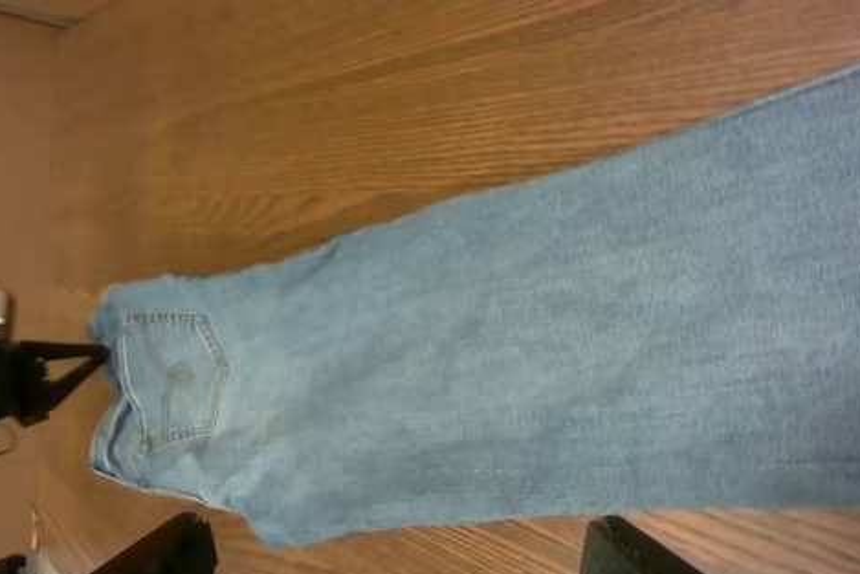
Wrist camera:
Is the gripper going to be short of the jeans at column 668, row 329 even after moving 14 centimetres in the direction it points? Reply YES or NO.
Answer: YES
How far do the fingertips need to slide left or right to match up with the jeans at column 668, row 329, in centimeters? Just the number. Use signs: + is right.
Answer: 13
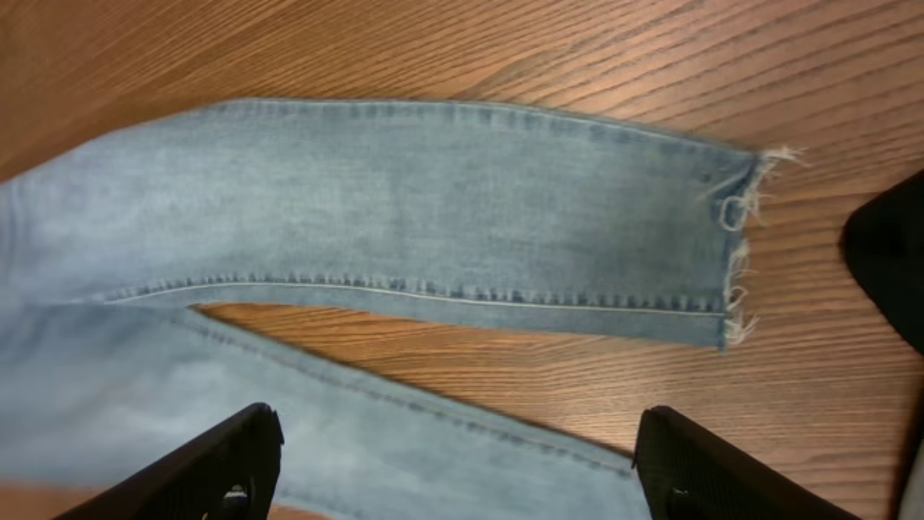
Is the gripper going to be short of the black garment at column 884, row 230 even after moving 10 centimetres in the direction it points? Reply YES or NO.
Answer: YES
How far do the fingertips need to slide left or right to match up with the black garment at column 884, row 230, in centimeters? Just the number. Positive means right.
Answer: 22
